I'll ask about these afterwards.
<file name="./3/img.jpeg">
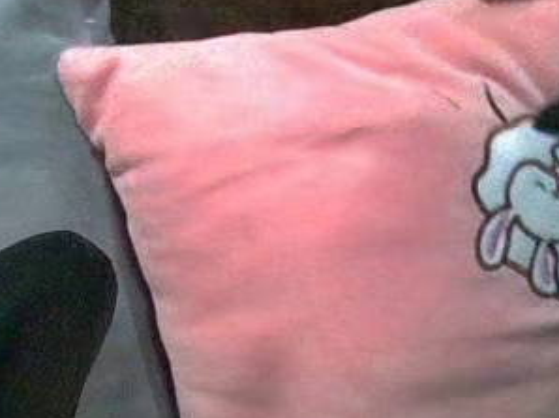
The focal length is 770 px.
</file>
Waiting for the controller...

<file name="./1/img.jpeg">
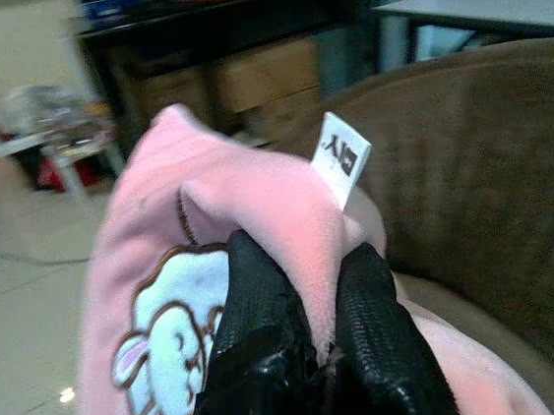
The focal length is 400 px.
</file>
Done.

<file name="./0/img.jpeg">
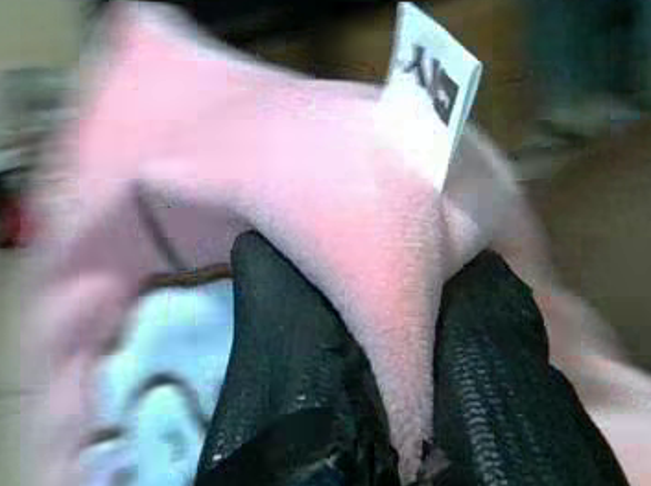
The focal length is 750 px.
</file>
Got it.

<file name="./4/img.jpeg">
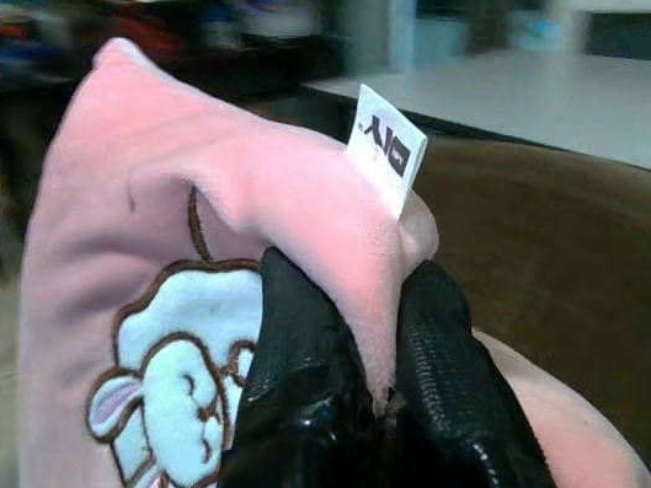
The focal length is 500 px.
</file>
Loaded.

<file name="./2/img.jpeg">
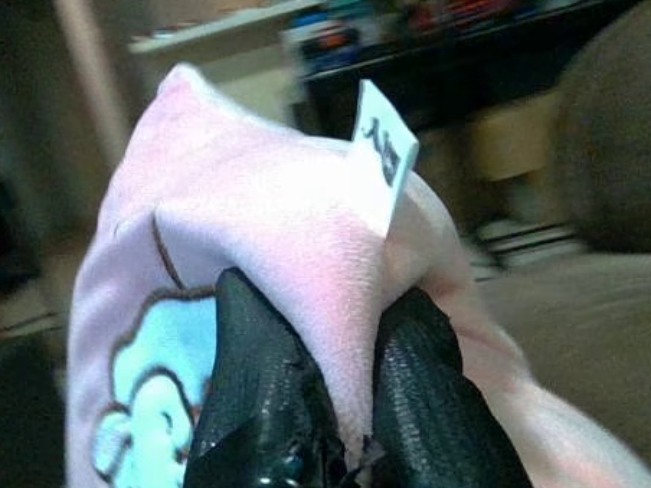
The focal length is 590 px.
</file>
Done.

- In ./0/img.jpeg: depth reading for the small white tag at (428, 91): 86 millimeters
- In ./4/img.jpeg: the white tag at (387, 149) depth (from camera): 82 millimeters
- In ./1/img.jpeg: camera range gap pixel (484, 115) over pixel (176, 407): 464 millimeters
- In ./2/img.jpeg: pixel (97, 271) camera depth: 151 millimeters
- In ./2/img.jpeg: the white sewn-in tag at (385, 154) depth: 84 millimeters
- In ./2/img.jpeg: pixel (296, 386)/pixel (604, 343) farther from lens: Pixel (604, 343)
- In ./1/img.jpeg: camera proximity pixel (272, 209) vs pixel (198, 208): Pixel (272, 209)
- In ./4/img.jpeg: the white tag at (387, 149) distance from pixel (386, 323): 30 millimeters
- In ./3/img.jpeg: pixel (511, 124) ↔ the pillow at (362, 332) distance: 105 millimeters
